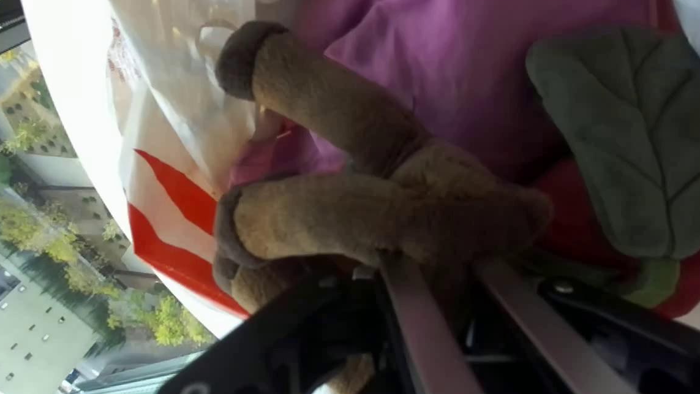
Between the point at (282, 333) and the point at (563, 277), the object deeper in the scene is the point at (563, 277).
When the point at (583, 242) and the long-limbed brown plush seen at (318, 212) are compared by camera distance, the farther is the point at (583, 242).
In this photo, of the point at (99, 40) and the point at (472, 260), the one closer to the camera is the point at (472, 260).
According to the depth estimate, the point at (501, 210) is 12 cm from the camera.
